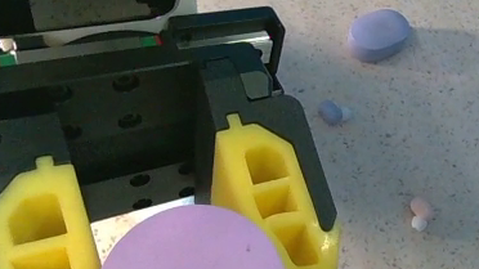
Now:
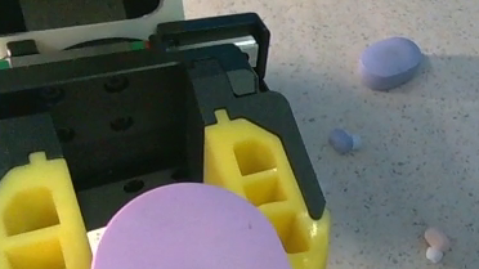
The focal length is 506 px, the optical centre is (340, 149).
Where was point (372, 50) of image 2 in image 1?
[362, 23]
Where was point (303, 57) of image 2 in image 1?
[292, 27]
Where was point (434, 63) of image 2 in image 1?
[421, 36]
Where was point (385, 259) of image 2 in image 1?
[372, 227]
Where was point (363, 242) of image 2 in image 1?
[352, 211]
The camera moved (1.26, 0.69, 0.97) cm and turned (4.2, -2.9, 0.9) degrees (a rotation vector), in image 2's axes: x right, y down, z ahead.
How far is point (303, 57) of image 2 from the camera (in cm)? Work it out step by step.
In image 1: (292, 27)
Lens distortion: small
Corrected for the turn = (292, 27) rotated by (-4.2, 2.9, -0.9) degrees = (317, 67)
Disparity in x = 317 - 303 = 14 px
Pixels from centre = 317 - 340 = -23 px
Depth = (focal length * move right - pixels from centre * move ahead) / disparity = (506 * 1.26 - (-23) * 0.97) / 14 = (637.56 - (-22.31)) / 14 = 659.87 / 14 = 47.1 cm
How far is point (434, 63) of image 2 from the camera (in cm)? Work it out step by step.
In image 1: (421, 36)
Lens distortion: small
Corrected for the turn = (421, 36) rotated by (-4.2, 2.9, -0.9) degrees = (445, 72)
Disparity in x = 445 - 434 = 11 px
Pixels from centre = 445 - 340 = 105 px
Depth = (focal length * move right - pixels from centre * move ahead) / disparity = (506 * 1.26 - 105 * 0.97) / 11 = (637.56 - 101.85) / 11 = 535.71 / 11 = 48.7 cm
